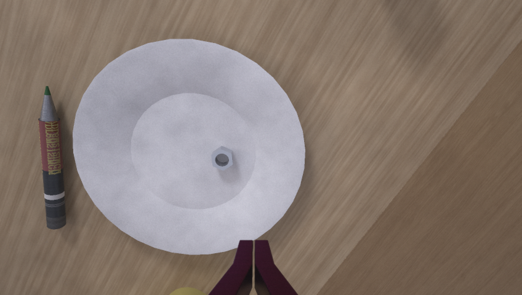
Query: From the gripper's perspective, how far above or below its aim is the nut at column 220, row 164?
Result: Up 0.4 cm.
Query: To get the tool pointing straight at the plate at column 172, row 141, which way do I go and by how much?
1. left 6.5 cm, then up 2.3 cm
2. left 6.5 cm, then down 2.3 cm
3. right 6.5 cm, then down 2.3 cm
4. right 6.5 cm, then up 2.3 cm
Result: 1
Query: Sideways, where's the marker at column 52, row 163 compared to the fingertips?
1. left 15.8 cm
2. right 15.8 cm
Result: 1
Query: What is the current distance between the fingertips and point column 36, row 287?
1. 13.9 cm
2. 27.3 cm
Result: 2
